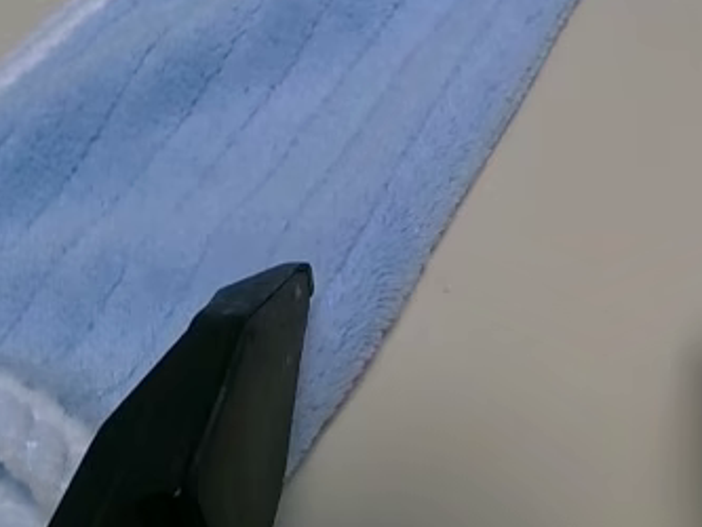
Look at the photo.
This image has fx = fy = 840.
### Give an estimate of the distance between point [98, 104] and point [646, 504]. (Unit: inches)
From point [98, 104] to point [646, 504] it is 4.2 in.

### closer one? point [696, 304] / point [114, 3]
In the depth comparison of point [696, 304] and point [114, 3], the closer one is point [696, 304].

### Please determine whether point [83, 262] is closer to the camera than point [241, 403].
Nope.

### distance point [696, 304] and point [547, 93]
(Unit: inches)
The vector from point [696, 304] to point [547, 93] has a length of 2.1 in.

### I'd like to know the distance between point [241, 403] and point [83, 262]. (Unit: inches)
The estimated distance from point [83, 262] to point [241, 403] is 1.9 in.

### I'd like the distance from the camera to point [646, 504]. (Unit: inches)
The distance from the camera to point [646, 504] is 4.7 in.

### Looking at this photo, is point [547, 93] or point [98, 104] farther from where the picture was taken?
From the camera's viewpoint, the farther of point [547, 93] and point [98, 104] is point [547, 93].

